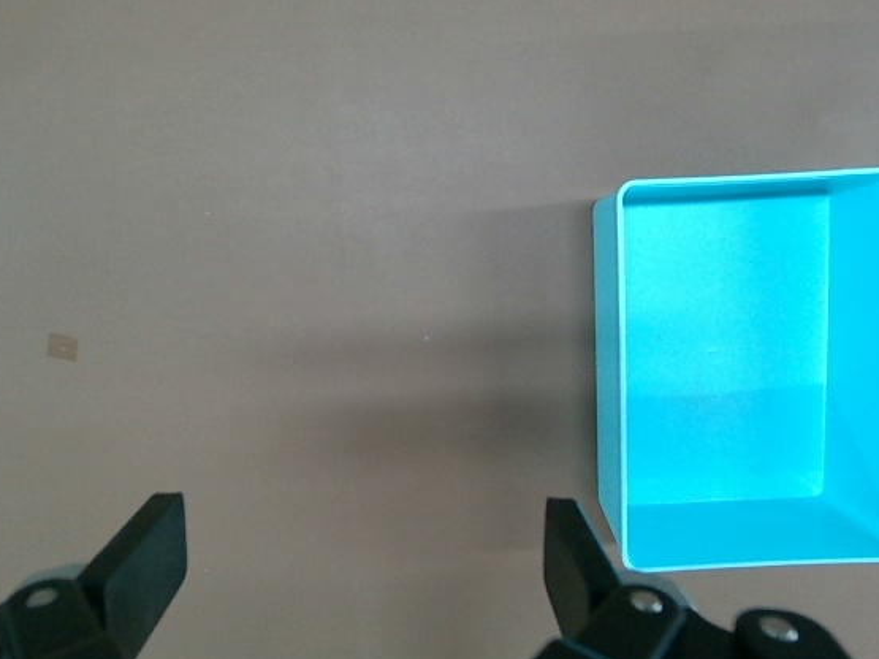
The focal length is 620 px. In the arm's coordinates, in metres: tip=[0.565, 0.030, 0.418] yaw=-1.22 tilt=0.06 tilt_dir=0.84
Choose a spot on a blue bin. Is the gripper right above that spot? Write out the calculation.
Blue bin: at (607, 385)
Where the gripper would land: (407, 323)
Offset right in the image ~ 0.179 m
Offset up in the image ~ -0.053 m
Image right, in the arm's axes = (cos(yaw), sin(yaw)) = (cos(-1.22), sin(-1.22)) = (0.344, -0.939)
Image up, in the arm's axes = (-sin(yaw), cos(yaw)) = (0.939, 0.344)
Move = offset right * image right + offset up * image up = 0.179 * (0.344, -0.939) + (-0.053) * (0.939, 0.344) = (0.012, -0.186) m
Goal = tip + move = (0.565, 0.030) + (0.012, -0.186) = (0.577, -0.156) m
Length of the move = sqrt(0.012**2 + (-0.186)**2) = 0.186 m
Lined up (within 0.02 m)? 0.186 >= 0.02, so no
